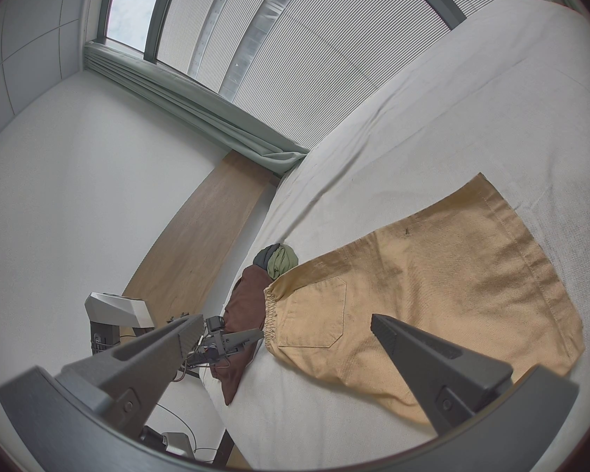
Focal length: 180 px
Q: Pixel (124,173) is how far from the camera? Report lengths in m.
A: Around 0.833 metres.
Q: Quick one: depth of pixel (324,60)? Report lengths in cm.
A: About 76.7 centimetres from the camera.
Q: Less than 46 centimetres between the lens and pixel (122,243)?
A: No.
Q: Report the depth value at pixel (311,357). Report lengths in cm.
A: About 25.3 centimetres.
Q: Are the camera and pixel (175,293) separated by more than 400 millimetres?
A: Yes.
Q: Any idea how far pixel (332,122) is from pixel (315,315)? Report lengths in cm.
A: That's roughly 117.7 centimetres.
